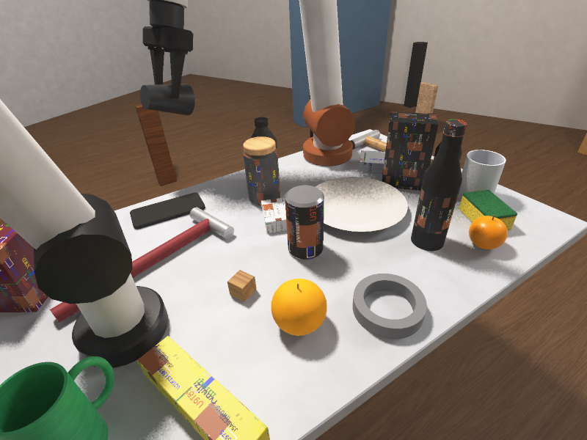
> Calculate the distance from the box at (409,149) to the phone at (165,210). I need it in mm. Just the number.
547
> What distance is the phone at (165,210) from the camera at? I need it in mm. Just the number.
764
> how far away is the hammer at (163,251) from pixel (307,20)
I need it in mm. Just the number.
565
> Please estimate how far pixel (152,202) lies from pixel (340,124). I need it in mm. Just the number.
490
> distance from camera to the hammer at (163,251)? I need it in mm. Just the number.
634
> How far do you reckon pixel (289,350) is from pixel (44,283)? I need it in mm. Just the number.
305
